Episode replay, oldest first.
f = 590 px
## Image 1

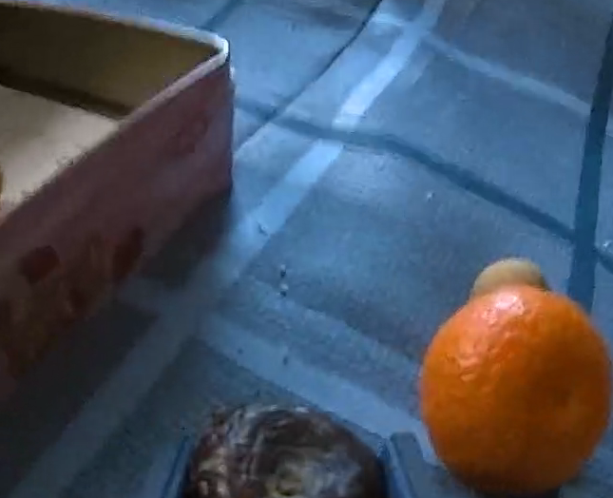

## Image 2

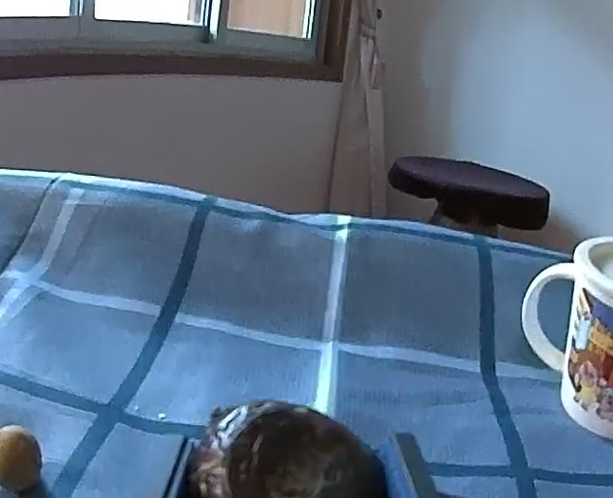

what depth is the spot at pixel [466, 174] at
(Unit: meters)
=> Depth: 2.178m.
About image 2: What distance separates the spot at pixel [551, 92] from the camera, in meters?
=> It's roughly 2.238m from the lens.
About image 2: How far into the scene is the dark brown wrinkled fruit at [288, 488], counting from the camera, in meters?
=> Its depth is about 0.099m.
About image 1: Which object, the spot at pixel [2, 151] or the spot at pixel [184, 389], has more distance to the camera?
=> The spot at pixel [2, 151], it's more distant.
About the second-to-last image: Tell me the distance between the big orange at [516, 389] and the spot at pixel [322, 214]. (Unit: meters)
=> About 0.097m.
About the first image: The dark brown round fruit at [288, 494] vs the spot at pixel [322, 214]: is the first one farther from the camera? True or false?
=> False
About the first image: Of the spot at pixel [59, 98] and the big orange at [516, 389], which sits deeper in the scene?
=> The spot at pixel [59, 98] is farther.
